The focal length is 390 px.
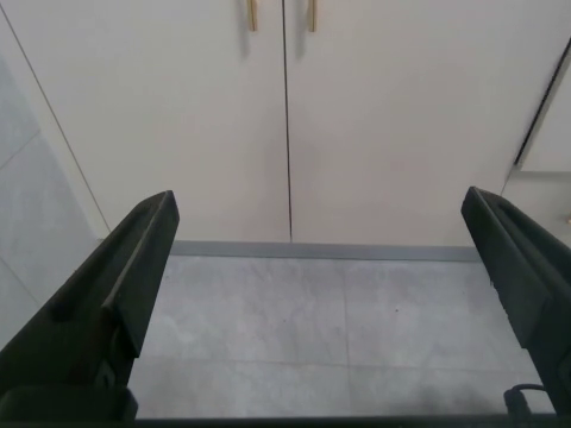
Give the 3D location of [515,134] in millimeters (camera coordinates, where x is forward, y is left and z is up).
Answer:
(648, -396, 136)

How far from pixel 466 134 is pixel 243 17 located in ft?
1.354

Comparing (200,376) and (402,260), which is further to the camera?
(402,260)

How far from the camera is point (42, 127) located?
26.81 inches

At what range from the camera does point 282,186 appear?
0.756 m

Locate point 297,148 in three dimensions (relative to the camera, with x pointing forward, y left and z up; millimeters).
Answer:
(690, -22, 118)

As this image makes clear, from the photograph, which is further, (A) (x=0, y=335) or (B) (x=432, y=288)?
(B) (x=432, y=288)

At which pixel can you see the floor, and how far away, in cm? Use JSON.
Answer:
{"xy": [270, 321], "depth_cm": 85.8}

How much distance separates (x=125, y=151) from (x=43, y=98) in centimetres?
15.1

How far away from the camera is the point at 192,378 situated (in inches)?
30.26

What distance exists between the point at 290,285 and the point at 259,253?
4.85 inches

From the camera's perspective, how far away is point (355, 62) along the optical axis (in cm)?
57.4

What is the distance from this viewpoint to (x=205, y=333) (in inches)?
33.16

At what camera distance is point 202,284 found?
3.089 ft

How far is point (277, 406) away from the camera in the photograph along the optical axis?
71.9cm

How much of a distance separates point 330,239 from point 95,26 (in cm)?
58.6

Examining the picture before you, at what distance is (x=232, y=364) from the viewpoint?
78.6 centimetres

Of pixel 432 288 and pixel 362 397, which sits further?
pixel 432 288
